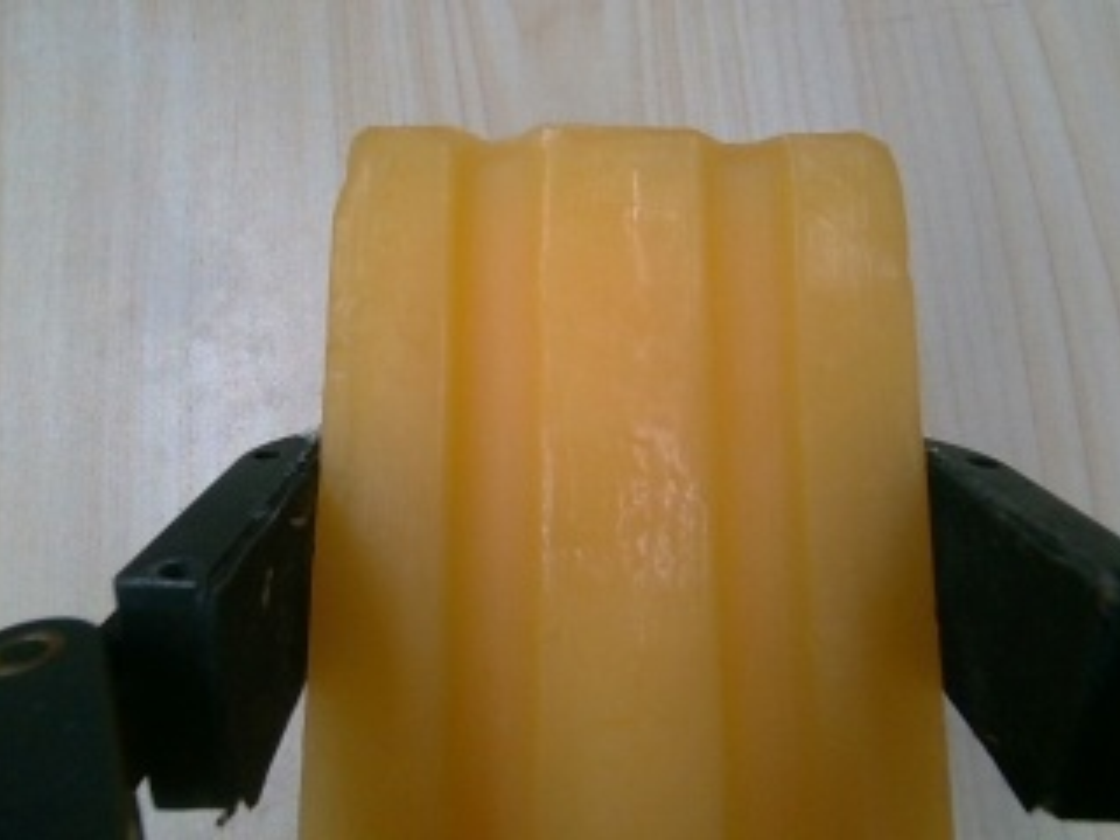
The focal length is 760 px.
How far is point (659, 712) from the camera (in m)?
0.07
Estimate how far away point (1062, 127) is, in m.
0.19
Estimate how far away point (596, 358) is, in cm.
7.9
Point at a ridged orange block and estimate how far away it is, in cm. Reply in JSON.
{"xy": [624, 652], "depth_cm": 7.5}
